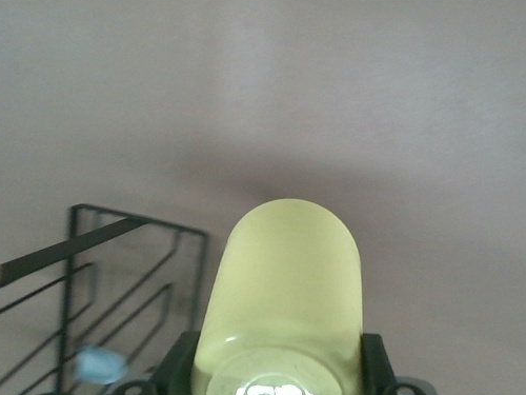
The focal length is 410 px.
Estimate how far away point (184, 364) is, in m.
0.134
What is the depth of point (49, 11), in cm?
35.3
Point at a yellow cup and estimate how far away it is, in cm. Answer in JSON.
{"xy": [277, 387], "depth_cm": 12.9}
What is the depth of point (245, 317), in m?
0.136
